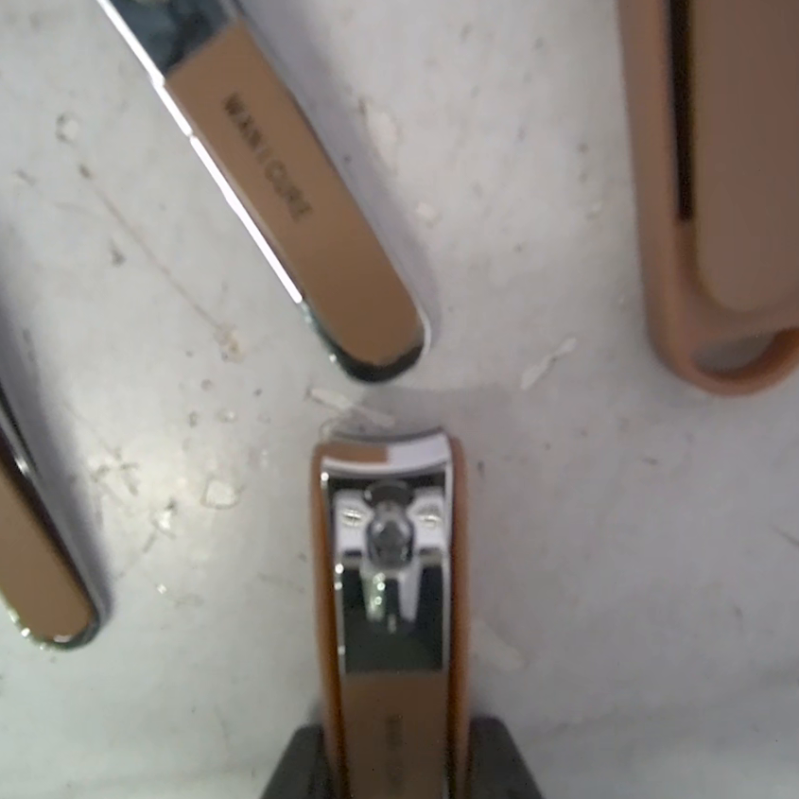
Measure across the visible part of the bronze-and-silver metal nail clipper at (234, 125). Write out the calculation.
Real size ≈ 1.1 cm
Edge pixels: (194, 149), (290, 92)
Size in the image = √((290 − 194)² + (149 − 92)²) = 112 px
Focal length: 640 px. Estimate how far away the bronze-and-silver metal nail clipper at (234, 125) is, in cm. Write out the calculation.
Distance = focal length × real size / size in the image = 640 × 1.1 / 112 = 6.3 cm
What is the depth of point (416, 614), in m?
0.08
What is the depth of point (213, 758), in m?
0.10
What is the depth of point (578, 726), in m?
0.10
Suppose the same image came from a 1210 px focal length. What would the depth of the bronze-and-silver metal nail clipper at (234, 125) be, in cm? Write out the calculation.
Distance = focal length × real size / size in the image = 1210 × 1.1 / 112 = 11.9 cm
